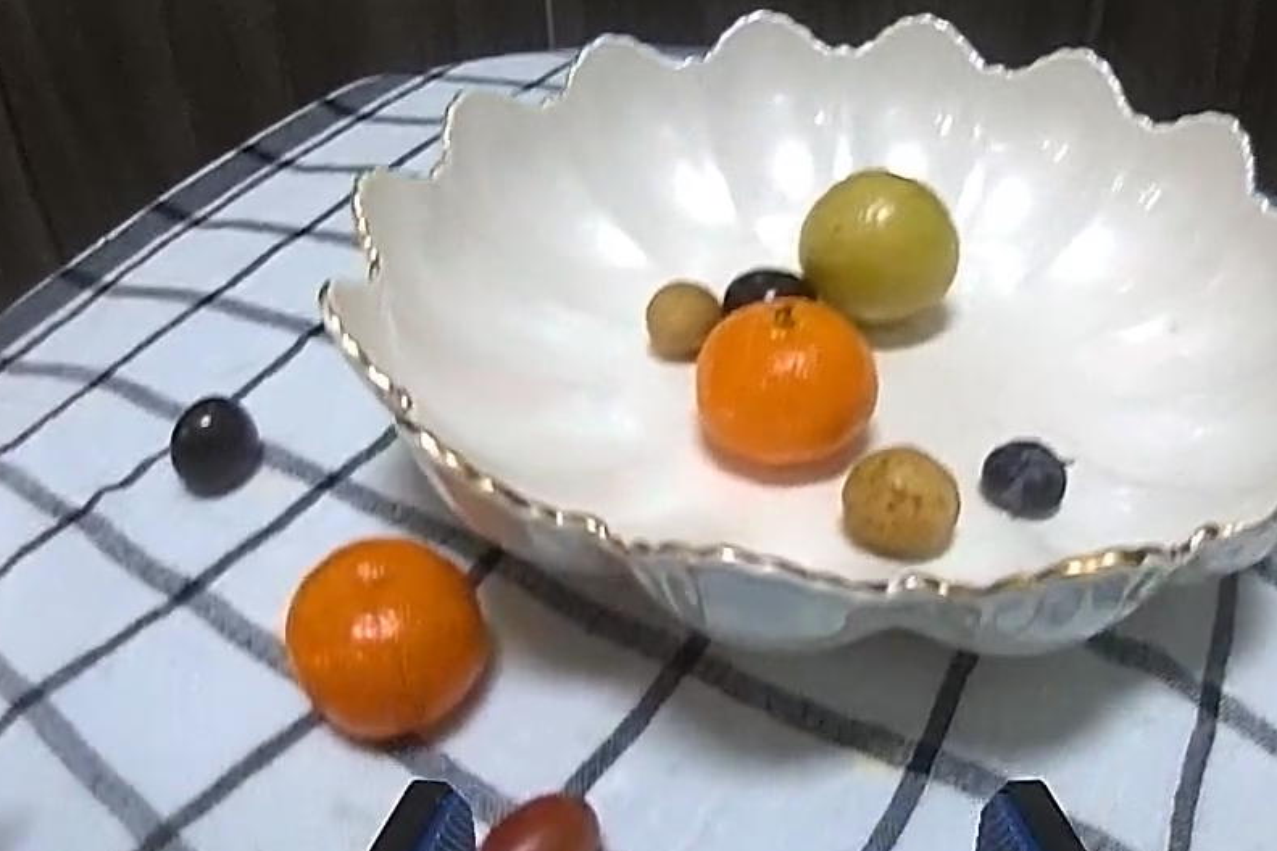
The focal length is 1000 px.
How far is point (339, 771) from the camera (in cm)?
20.1
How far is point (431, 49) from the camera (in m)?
0.594
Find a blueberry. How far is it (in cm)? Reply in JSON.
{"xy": [1019, 476], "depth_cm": 24.0}
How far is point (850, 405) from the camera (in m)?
0.242
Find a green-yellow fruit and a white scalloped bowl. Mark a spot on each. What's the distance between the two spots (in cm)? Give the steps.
Green-yellow fruit: at (876, 244), depth ≈ 27.5 cm
White scalloped bowl: at (1145, 316), depth ≈ 29.3 cm
Gap across the image ≈ 9.2 cm
Depth gap = 29.3 − 27.5 = 1.8 cm
Total distance = √(gap across the image² + depth gap²) = √(9.2² + 1.8²) = 9.4 cm
